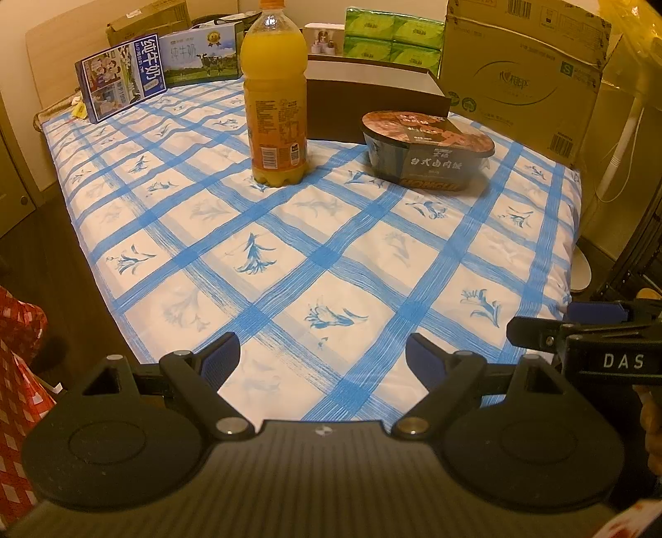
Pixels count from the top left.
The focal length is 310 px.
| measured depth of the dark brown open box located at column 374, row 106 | 48 cm. |
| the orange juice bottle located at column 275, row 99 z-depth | 35 cm. |
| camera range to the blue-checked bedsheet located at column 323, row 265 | 34 cm. |
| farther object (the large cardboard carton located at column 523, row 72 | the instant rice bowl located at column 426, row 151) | The large cardboard carton. |
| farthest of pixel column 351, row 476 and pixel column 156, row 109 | Pixel column 156, row 109. |
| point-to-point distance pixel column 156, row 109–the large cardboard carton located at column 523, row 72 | 96 cm. |
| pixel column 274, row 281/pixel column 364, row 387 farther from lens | Pixel column 274, row 281. |
